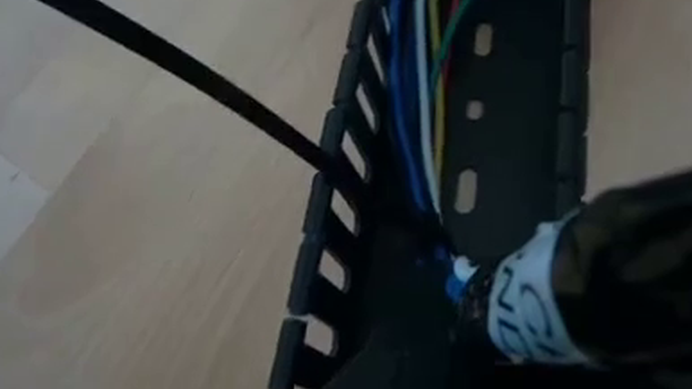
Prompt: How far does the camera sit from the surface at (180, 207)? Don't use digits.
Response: seventeen centimetres

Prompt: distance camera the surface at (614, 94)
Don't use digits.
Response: fifteen centimetres

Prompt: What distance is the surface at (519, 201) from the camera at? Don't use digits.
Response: fourteen centimetres

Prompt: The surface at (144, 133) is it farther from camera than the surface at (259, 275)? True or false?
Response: true

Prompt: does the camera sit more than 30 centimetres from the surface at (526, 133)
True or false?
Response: false

